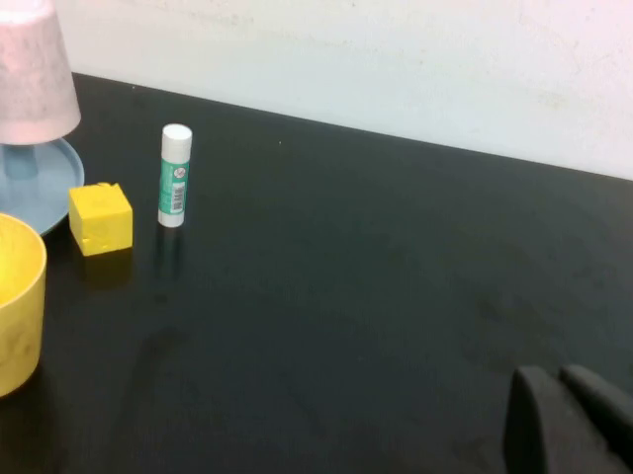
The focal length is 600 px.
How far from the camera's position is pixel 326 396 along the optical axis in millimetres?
348

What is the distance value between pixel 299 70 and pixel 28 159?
0.25 m

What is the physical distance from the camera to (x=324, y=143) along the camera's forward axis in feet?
1.80

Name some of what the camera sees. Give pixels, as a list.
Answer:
- cup (13, 306)

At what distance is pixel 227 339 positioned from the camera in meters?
0.36

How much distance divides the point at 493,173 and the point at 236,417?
1.211ft

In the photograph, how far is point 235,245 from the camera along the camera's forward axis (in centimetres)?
42.3

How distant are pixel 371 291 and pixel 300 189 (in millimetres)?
118

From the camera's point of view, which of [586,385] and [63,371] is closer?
[586,385]

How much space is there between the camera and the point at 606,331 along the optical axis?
442 mm

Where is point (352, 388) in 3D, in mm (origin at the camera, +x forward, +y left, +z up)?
(356, -25, -85)

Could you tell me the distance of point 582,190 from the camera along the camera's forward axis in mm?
591

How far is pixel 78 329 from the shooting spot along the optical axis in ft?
1.13

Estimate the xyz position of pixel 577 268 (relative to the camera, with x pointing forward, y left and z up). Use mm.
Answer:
(492, -218, -18)

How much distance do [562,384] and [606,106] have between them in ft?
1.80

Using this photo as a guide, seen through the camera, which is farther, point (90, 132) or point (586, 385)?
point (90, 132)

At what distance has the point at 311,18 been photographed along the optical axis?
523 millimetres

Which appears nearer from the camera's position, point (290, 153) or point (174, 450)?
point (174, 450)
